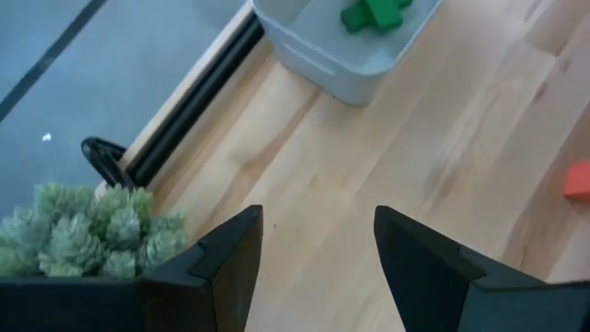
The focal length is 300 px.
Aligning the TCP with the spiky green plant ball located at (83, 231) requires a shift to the left.
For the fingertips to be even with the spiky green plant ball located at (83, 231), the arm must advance 5 centimeters.
